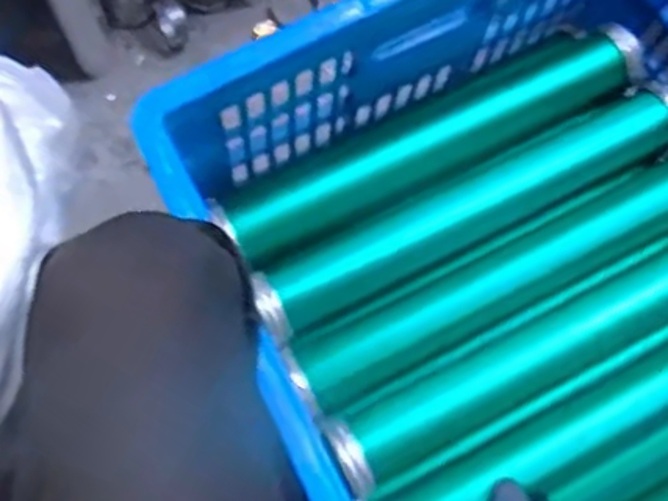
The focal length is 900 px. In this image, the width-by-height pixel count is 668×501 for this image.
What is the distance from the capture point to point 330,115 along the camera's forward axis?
2.344 feet

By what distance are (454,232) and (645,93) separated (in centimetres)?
19.7

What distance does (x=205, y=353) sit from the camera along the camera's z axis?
0.422 m

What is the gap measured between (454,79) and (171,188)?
31.0cm

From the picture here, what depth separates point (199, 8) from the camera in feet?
3.231

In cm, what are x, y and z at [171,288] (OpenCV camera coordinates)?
(-7.8, 1.8, 43.3)

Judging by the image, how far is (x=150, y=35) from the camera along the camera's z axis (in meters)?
0.993

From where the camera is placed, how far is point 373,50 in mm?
641

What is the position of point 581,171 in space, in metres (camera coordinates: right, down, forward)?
(0.191, -0.063, 0.704)

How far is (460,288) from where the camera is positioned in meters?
0.674

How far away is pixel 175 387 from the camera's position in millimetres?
417

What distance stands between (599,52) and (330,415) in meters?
0.351

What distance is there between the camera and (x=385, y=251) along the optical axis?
682 mm

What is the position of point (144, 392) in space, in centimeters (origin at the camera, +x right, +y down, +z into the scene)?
(-8.7, 6.4, 41.8)

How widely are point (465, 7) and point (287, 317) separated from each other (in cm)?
26.1

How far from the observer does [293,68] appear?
597mm

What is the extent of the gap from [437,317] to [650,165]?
21.2cm

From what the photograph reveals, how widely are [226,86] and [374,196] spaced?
16.4cm
